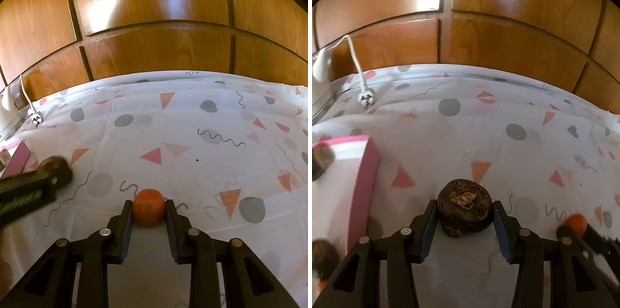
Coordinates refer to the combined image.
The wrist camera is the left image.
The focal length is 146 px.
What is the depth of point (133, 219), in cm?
11.2
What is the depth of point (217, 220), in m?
0.106
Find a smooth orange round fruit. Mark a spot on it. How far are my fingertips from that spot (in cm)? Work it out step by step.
Where the fingertips would meet: at (149, 205), depth ≈ 12.9 cm
Smooth orange round fruit: at (149, 207), depth ≈ 10.5 cm
Forward = object depth − fingertip depth = 10.5 − 12.9 = -2.4 cm
Right of the fingertips ≈ 0.0 cm
Down from the fingertips ≈ -0.6 cm
Straight-line distance = √(forward² + right² + down²) = √((-2.4)² + 0.0² + (-0.6)²) = 2.5 cm
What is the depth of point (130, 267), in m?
0.090
